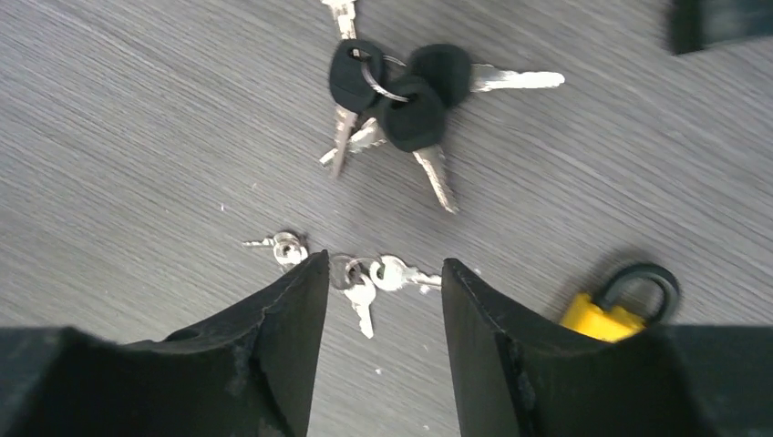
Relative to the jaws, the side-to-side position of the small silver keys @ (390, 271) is 0.4cm to the right.
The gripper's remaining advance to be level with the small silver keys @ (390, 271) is 2.8cm.
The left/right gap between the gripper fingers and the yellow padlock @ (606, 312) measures 10.3cm to the right.
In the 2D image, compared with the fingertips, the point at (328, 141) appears higher.
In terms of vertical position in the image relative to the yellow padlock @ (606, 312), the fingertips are further up.
